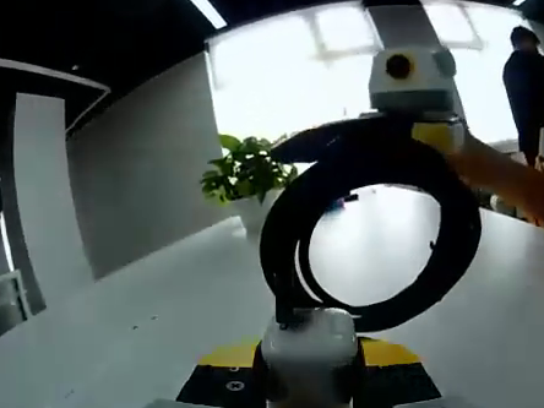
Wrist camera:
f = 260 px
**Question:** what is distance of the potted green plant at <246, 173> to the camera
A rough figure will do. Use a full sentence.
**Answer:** The z-distance from the camera to the potted green plant at <246, 173> is 34 in.

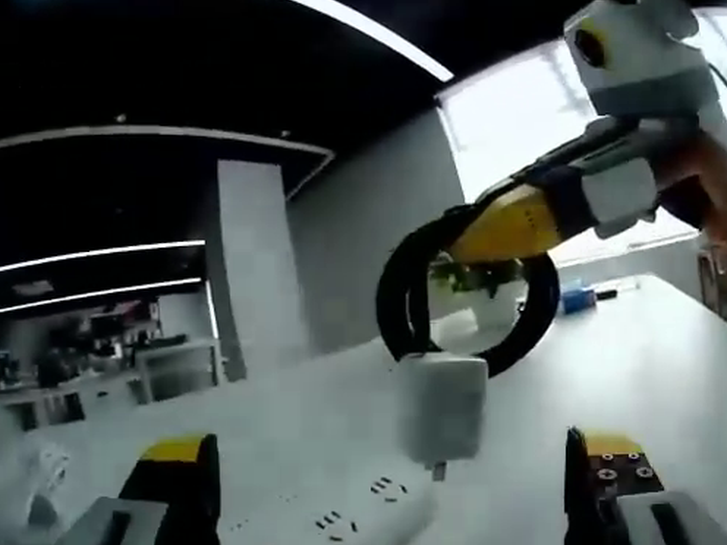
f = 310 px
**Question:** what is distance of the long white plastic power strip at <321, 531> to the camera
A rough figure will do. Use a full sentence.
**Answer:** The z-distance from the camera to the long white plastic power strip at <321, 531> is 5 in.

